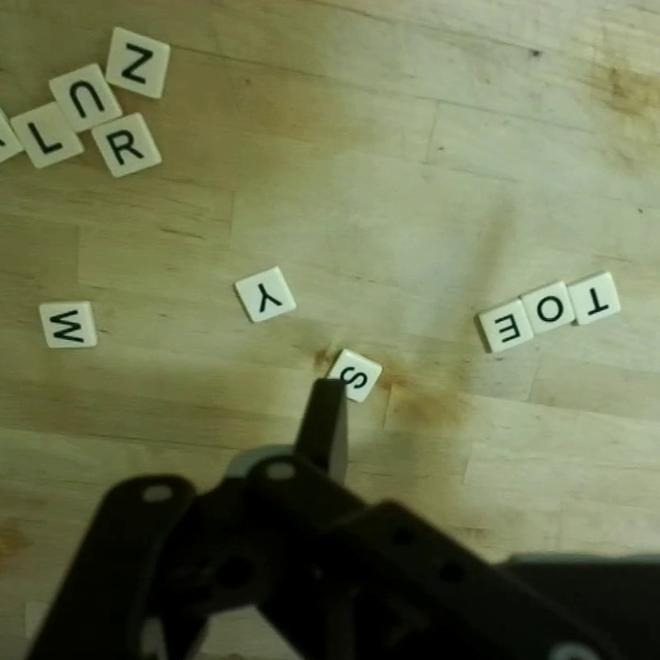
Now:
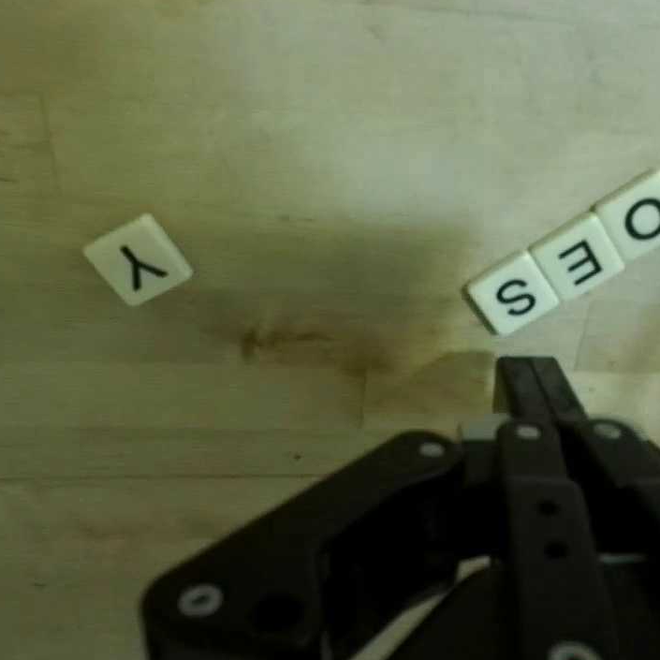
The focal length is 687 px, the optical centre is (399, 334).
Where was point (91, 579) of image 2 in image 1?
hidden
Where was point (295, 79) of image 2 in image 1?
[378, 199]
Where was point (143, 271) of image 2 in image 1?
[268, 301]
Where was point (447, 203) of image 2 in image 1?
[456, 280]
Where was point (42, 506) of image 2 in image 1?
[154, 461]
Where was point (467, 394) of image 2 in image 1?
[454, 409]
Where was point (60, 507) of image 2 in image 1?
[165, 465]
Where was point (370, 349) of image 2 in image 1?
[396, 370]
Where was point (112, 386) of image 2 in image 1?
[226, 376]
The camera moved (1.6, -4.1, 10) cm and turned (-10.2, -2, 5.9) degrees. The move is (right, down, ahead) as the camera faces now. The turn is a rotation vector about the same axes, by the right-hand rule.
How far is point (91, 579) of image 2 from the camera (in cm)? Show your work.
Same point in image 1: hidden, so can't triangulate
Depth by eye: about 23.1 cm
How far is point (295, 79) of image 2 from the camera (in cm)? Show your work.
Same point in image 1: (378, 199)
Lens distortion: small
With the camera's turn undone = (378, 199) rotated by (10.2, 2, -5.9) degrees = (381, 68)
Disparity in x = 381 - 295 = 86 px
Pixels from centre = 381 - 399 = -18 px
Depth = (focal length * move right - pixels from centre * move ahead) / disparity = (687 * 1.6 - (-18) * 10) / 86 = (1099.2 - (-180)) / 86 = 1279.2 / 86 = 14.9 cm
